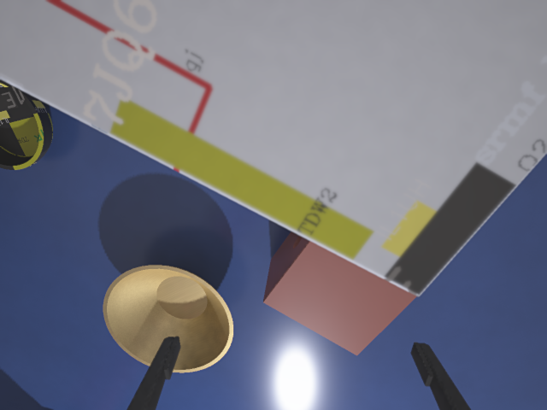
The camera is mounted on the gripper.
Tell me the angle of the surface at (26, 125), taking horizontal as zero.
0°.
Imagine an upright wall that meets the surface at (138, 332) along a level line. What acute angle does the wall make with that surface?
41°.
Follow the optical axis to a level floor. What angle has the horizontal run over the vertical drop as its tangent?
21°.
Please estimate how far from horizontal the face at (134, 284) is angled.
49°.
